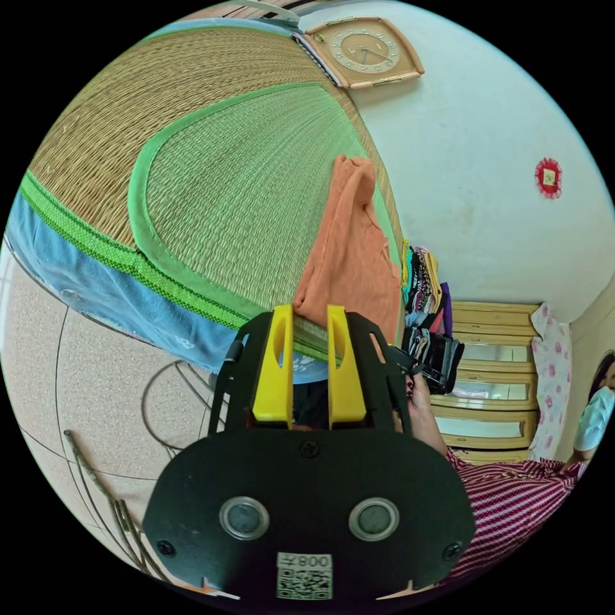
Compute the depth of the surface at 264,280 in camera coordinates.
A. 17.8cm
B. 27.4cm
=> A. 17.8cm
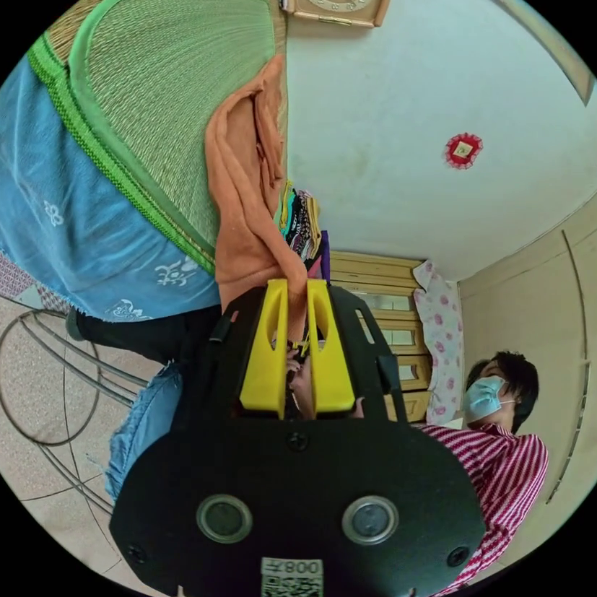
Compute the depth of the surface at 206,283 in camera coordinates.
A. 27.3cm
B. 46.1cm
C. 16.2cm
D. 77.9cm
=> A. 27.3cm
